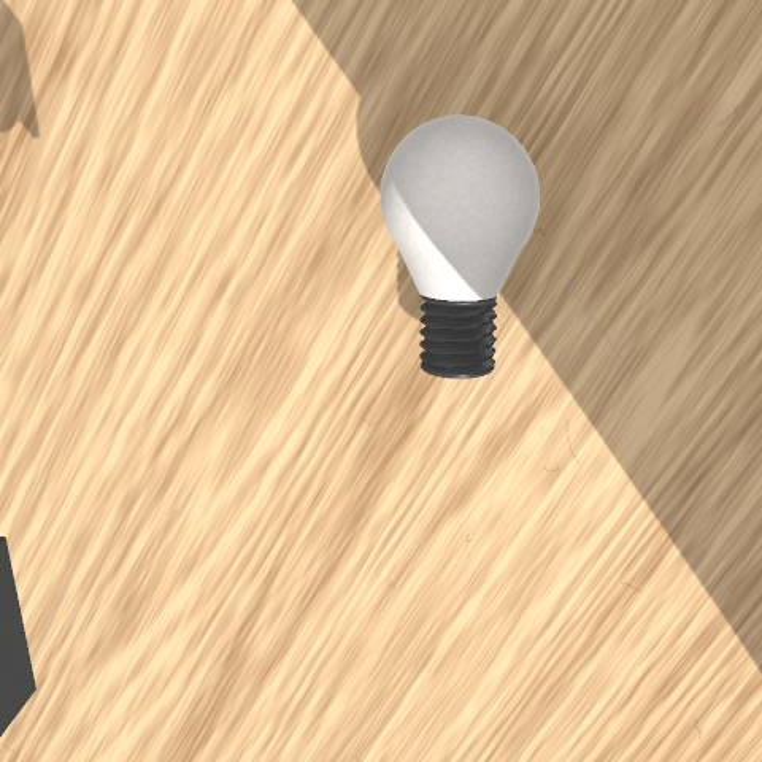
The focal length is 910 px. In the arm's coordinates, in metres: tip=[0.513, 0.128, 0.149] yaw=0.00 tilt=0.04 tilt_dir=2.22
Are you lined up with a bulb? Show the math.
Bulb: at (459, 232)
Where the gripper would land: (509, 370)
Offset right in the picture ≈ -0.008 m
Offset up in the picture ≈ 0.030 m
Picture right, in the arm's axes = (cos(yaw), sin(yaw)) = (cos(0.00), sin(0.00)) = (1.000, 0.000)
Picture up, in the arm's axes = (-sin(yaw), cos(yaw)) = (0.000, 1.000)
Move = offset right · picture right + offset up · picture up = -0.008 · (1.000, 0.000) + 0.030 · (0.000, 1.000) = (-0.008, 0.030) m
New position = tip + move = (0.513, 0.128) + (-0.008, 0.030) = (0.505, 0.158) m
Length of the move = √((-0.008)² + 0.030²) = 0.031 m
Lined up (within 0.02 m)? 0.031 ≥ 0.02, so no
